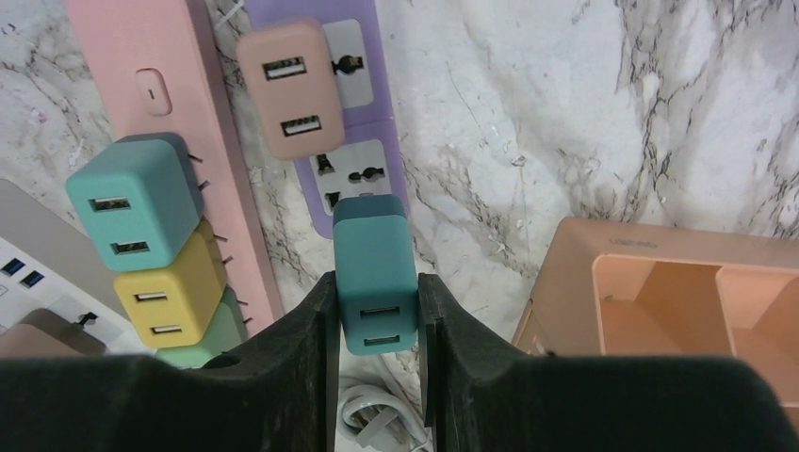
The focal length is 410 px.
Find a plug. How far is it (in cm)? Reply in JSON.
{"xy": [134, 192], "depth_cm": 13.8}
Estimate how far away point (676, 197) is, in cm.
25.6
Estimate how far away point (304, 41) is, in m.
0.12
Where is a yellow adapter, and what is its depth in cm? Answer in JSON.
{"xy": [171, 296], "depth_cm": 16.2}
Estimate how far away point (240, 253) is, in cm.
20.8
